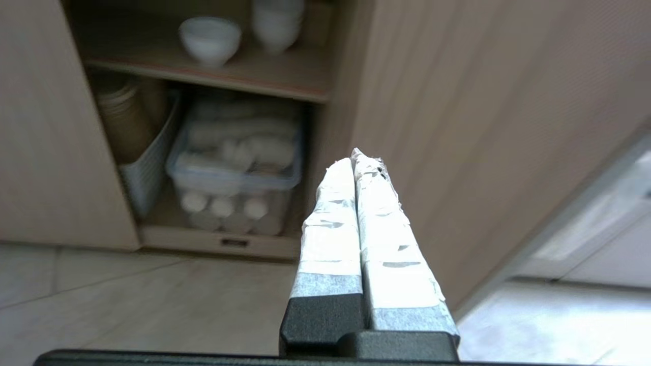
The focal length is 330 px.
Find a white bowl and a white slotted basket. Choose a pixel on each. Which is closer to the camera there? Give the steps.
White bowl: pixel (211, 34), depth ≈ 72.0 cm
White slotted basket: pixel (143, 173), depth ≈ 80.9 cm
Comparison: 72.0 < 80.9
Closer: white bowl
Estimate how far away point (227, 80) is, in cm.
67.6
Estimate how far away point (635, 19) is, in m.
0.12
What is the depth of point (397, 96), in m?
0.33
